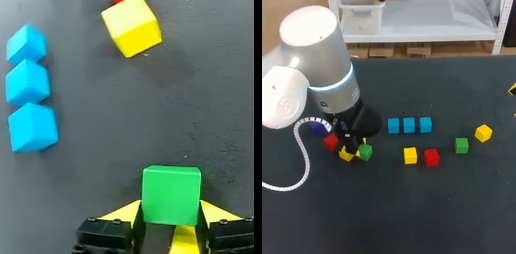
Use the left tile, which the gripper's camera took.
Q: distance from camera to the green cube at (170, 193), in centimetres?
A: 9.2 centimetres
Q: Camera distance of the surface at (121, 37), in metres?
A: 0.120 metres
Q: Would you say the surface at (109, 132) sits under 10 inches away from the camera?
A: yes
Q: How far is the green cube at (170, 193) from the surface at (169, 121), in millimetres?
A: 54 millimetres
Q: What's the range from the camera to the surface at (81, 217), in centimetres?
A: 14.5 centimetres
